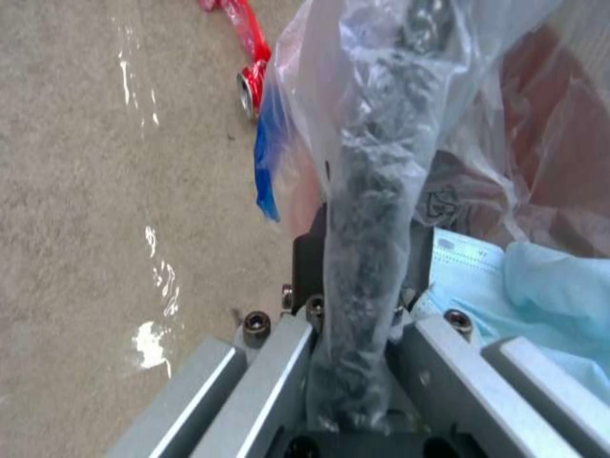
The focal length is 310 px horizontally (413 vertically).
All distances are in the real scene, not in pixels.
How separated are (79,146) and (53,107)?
5.6cm

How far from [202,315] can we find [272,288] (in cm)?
9.9

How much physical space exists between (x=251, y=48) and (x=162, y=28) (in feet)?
0.46

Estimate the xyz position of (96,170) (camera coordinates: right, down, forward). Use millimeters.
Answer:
(-287, -58, 425)

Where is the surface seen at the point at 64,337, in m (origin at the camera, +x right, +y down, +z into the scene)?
(-0.296, 0.103, 0.380)

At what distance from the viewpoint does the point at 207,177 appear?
1.502 ft

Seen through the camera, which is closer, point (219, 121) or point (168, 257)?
point (168, 257)

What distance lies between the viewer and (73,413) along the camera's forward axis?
36.6 centimetres

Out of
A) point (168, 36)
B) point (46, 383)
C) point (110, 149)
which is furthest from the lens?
point (168, 36)

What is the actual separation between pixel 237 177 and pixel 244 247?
81 millimetres

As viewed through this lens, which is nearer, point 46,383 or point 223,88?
point 46,383

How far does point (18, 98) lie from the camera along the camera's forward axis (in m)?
0.42

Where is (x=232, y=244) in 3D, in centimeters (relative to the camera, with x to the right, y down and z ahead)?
(-10.4, 1.9, 44.8)

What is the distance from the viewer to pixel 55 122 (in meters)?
0.42

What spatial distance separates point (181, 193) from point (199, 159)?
0.150 ft

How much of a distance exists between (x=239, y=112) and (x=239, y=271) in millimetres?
187

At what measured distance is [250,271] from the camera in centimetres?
44.6

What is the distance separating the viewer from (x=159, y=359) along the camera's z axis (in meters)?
0.40

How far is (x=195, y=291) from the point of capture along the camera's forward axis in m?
0.42

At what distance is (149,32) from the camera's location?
0.48 m

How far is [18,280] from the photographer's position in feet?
1.25

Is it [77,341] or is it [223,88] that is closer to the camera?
[77,341]

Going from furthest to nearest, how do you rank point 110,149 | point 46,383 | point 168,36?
1. point 168,36
2. point 110,149
3. point 46,383
